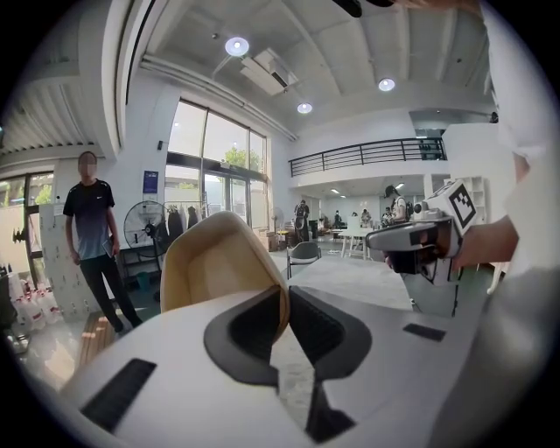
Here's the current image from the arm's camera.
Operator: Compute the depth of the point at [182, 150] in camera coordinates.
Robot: 8.4 feet
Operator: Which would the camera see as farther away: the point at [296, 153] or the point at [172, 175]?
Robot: the point at [296, 153]
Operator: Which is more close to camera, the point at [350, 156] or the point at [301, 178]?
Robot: the point at [350, 156]
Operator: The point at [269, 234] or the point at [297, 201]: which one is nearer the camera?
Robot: the point at [269, 234]
